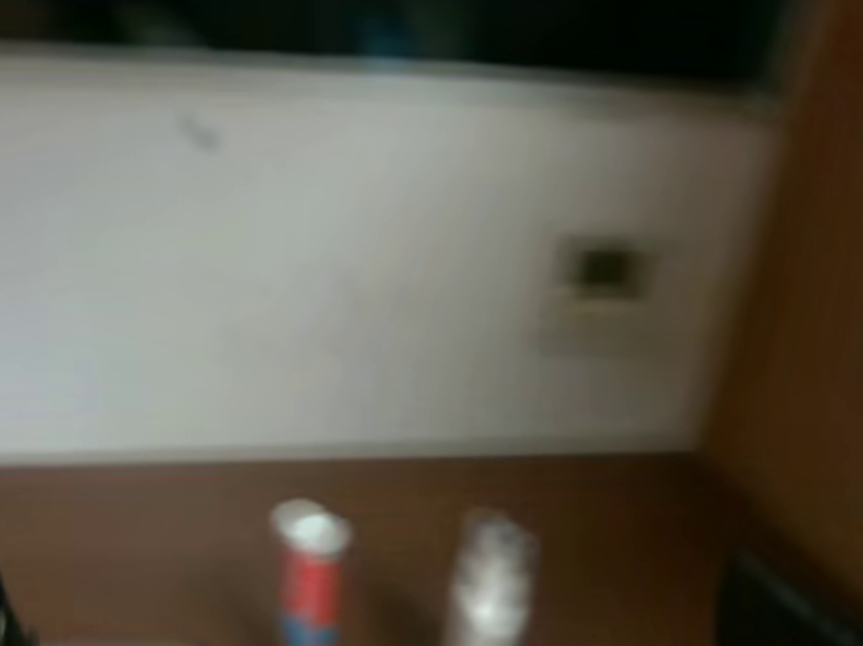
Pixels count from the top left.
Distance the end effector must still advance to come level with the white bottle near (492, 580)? 0.244 meters
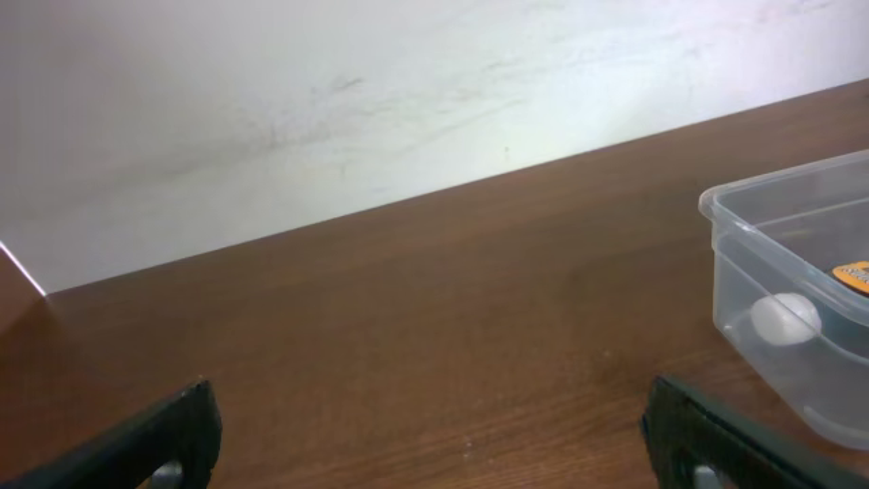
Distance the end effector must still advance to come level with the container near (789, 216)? 0.191 meters
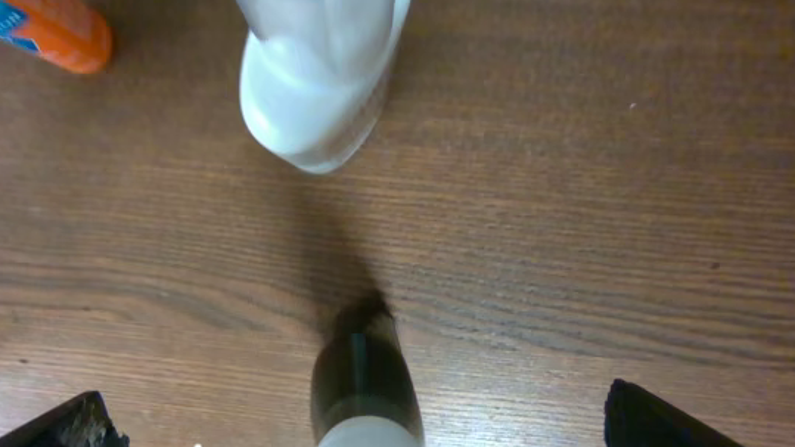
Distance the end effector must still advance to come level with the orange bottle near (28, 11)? 0.103 meters
